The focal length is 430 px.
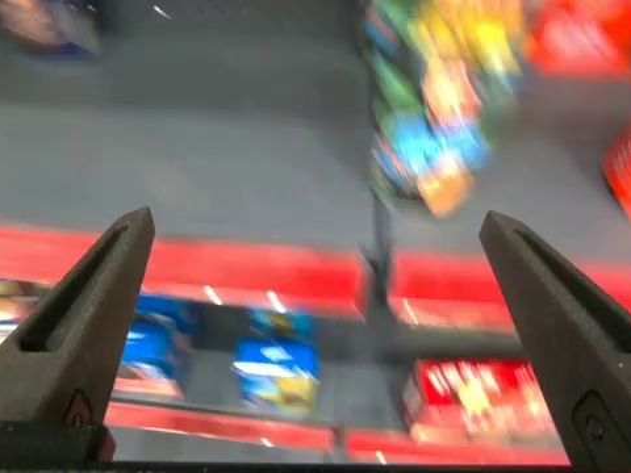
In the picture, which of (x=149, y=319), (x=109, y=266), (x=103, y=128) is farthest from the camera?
(x=149, y=319)

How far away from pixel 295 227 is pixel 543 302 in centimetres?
21.2

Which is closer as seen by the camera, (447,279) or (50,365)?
(50,365)

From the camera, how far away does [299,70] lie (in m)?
0.41

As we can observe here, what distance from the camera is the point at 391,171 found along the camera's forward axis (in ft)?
0.94

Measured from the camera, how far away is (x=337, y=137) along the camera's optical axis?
0.35m

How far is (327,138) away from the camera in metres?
0.35

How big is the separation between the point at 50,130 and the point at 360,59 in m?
0.29

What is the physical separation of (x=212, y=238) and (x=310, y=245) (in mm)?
67

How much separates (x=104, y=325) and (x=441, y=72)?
0.707ft

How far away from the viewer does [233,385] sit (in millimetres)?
595

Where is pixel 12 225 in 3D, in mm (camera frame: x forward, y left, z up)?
(286, 212, 8)

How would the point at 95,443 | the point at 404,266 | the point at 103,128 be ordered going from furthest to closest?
the point at 103,128 → the point at 404,266 → the point at 95,443

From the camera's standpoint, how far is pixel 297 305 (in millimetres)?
302

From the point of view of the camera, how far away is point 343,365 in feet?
2.06

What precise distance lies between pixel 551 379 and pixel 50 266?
0.997ft

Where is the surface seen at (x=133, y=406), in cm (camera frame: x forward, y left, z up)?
(57.8, 25.2, -23.5)

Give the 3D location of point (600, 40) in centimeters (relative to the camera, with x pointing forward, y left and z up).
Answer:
(40.0, -25.6, 17.7)

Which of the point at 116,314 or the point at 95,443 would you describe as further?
the point at 116,314

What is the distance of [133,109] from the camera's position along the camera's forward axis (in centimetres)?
36.3

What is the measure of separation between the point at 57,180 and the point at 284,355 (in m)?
0.31

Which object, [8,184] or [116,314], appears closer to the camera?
[116,314]

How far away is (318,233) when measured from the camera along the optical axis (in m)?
0.29
